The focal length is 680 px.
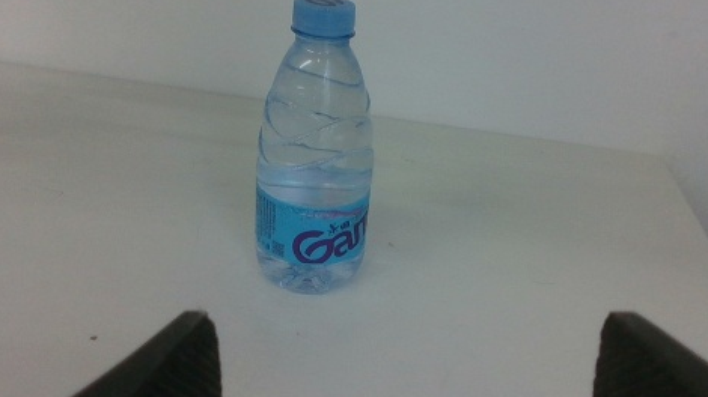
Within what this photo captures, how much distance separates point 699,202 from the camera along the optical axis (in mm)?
670

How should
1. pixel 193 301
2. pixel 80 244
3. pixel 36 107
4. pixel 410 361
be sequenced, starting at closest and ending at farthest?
pixel 410 361 < pixel 193 301 < pixel 80 244 < pixel 36 107

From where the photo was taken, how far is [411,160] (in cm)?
59.5

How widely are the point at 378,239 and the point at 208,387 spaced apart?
0.369 metres

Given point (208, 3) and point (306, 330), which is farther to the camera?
point (208, 3)

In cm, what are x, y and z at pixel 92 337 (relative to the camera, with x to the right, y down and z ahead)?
(-13.8, 7.3, 36.9)

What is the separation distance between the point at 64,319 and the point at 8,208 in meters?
0.127

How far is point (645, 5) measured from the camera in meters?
0.586

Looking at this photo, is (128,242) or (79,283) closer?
(79,283)

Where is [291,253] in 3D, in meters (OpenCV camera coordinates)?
(-0.036, 0.031, 0.393)

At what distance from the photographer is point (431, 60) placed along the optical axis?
2.083 ft

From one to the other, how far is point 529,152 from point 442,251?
0.678ft

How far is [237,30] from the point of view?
0.646m

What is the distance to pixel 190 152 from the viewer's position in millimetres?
562

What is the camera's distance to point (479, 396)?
361 mm

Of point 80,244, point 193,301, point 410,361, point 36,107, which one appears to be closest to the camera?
point 410,361

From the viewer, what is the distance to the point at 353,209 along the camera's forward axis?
392mm

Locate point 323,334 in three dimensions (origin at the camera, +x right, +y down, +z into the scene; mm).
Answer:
(-17, 77, 389)

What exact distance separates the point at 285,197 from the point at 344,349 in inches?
3.55

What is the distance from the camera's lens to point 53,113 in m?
0.595

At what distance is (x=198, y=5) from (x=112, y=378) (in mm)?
594

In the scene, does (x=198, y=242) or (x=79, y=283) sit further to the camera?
(x=198, y=242)

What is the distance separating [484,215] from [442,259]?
7.7cm
